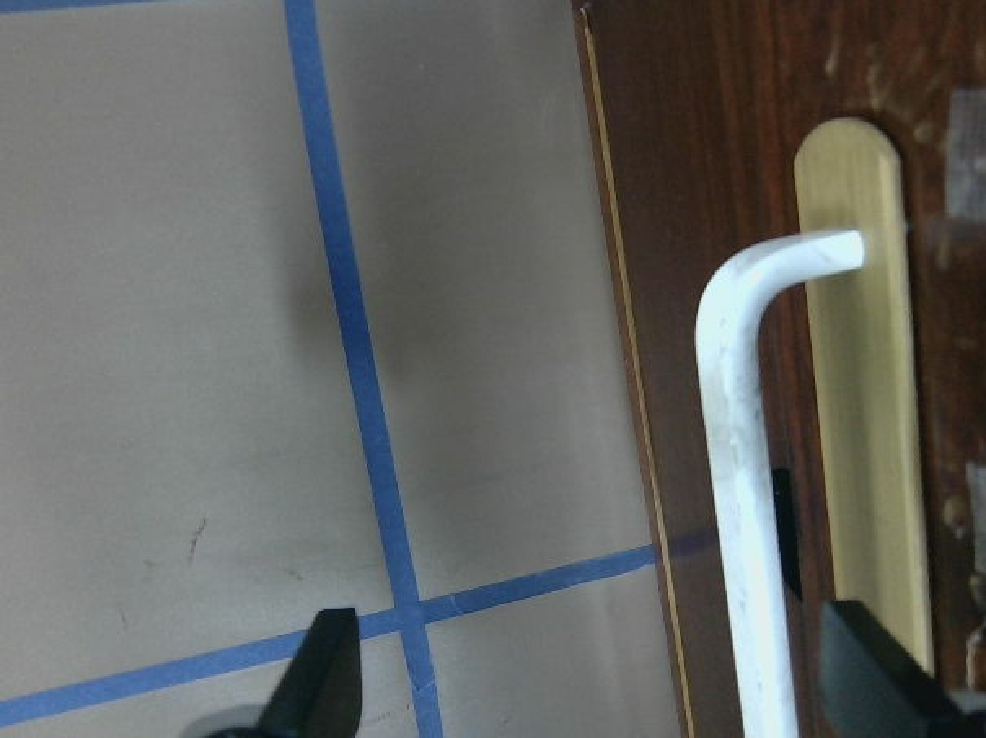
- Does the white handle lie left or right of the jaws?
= right
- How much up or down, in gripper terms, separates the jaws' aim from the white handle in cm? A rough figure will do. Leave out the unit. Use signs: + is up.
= 7
